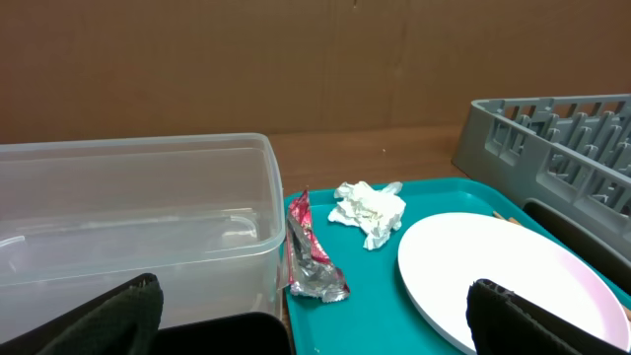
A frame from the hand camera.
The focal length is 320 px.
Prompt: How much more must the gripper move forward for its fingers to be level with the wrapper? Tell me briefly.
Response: Roughly 0.166 m.

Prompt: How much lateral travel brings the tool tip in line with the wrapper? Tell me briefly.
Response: Roughly 0.008 m to the left for the wrapper.

